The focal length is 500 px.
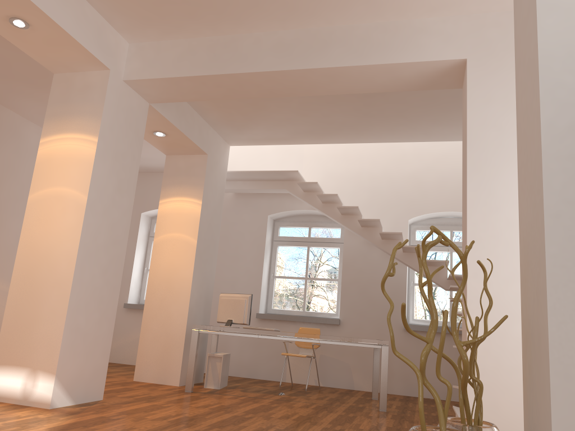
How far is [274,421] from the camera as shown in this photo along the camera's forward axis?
4243 mm

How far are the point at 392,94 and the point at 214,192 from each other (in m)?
2.81

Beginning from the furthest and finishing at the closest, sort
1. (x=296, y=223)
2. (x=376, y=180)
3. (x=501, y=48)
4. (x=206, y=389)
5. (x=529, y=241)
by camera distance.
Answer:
(x=296, y=223) → (x=376, y=180) → (x=206, y=389) → (x=501, y=48) → (x=529, y=241)

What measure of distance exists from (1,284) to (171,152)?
9.50ft

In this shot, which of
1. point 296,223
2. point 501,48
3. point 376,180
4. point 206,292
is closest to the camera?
point 501,48

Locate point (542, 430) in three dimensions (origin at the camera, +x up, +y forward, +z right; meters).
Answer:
(-0.53, 1.23, 0.63)

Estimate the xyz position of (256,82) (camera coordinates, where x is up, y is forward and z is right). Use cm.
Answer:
(124, 464, -29)

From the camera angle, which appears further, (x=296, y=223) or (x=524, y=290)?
(x=296, y=223)

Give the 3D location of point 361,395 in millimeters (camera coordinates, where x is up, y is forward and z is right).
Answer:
(-2436, 6741, 1007)

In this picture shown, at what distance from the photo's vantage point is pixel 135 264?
8.86 metres

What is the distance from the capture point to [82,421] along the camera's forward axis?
142 inches

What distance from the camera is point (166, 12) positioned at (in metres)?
4.38

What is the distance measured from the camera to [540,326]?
1.27m

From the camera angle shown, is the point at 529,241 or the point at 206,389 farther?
the point at 206,389

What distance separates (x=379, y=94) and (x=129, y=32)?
267cm

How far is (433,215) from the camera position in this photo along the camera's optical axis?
7835mm

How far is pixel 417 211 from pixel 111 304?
4842 millimetres

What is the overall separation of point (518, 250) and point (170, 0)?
3403 mm

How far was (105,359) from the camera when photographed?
464 cm

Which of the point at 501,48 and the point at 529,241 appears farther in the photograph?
the point at 501,48

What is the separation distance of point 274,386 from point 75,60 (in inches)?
188

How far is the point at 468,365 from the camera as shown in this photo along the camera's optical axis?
4.59ft

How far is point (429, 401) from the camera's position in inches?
263
